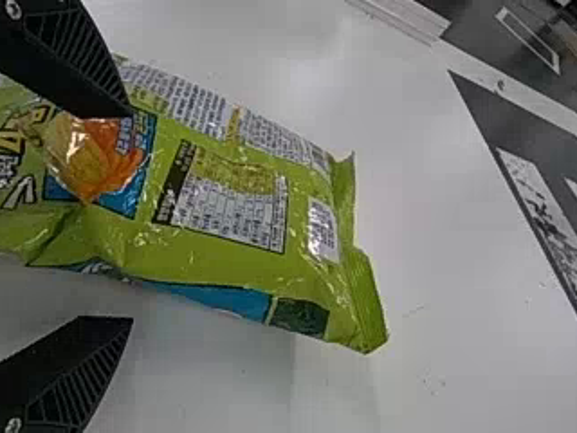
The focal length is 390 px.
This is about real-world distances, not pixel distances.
Length of the straight line joining pixel (572, 105) and pixel (269, 352)?
Answer:
~5313 millimetres
What's the length of the vector from pixel (550, 55) to pixel (338, 58)?
Answer:
~6309 millimetres
Is pixel (338, 58) set back farther from the camera than pixel (550, 55)? Answer yes or no.
Answer:
No
Which is farther from the spot the photo was taken from, pixel (538, 390) or pixel (572, 105)?
Answer:
Pixel (572, 105)
Quick one: depth of pixel (316, 401)?
Answer:
~216 millimetres
If I'm looking through this camera, how far away is pixel (269, 352)?
Answer:
~219 millimetres
I want to know how far pixel (316, 401) is from pixel (540, 94).
Answer:
~4672 millimetres
